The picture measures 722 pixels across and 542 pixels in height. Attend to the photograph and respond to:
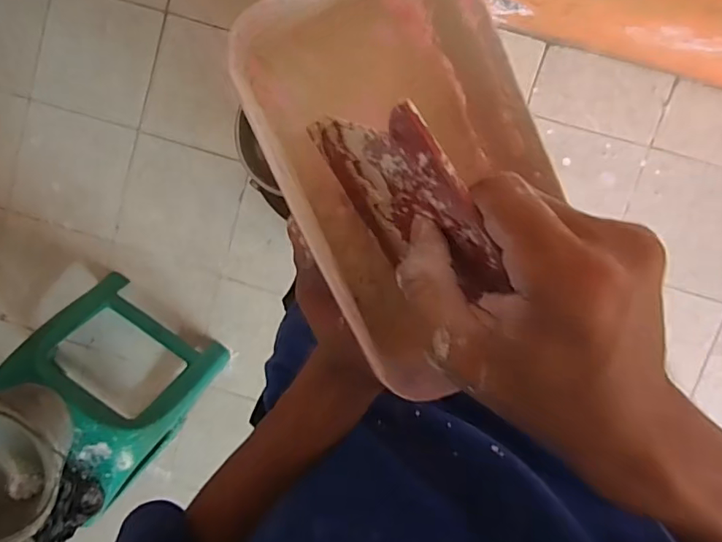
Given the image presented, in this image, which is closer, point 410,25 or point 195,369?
point 410,25

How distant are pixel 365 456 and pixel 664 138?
1260 mm

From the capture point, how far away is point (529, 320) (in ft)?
0.578

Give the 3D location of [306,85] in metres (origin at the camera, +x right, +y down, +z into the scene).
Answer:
(-0.030, -0.097, 0.261)

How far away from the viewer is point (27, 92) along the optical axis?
122.0 centimetres

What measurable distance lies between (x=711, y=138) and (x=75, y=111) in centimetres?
155.3

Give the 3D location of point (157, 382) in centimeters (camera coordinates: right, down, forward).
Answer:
(-56.6, 30.3, 140.5)

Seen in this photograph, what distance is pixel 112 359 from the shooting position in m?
1.370

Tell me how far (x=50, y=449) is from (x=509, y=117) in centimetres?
78.9

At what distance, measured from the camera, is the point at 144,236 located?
131.9 cm

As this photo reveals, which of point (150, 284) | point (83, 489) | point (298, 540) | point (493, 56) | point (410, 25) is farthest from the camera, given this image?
point (150, 284)

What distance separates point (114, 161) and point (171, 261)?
0.301 m

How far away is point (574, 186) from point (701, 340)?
45.5 cm

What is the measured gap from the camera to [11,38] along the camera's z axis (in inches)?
46.91

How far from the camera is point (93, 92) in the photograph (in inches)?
48.26

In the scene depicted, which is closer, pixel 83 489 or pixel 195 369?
pixel 83 489

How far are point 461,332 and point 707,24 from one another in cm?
97.7

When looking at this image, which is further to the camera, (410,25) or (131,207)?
(131,207)

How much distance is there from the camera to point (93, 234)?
127.0 cm

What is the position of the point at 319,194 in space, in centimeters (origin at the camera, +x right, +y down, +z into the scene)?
(-2.4, -4.2, 28.1)

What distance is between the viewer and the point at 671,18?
2.983 ft

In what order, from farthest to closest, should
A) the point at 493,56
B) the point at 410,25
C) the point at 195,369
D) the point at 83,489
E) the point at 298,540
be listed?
the point at 195,369, the point at 83,489, the point at 298,540, the point at 410,25, the point at 493,56

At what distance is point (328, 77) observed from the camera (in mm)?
264
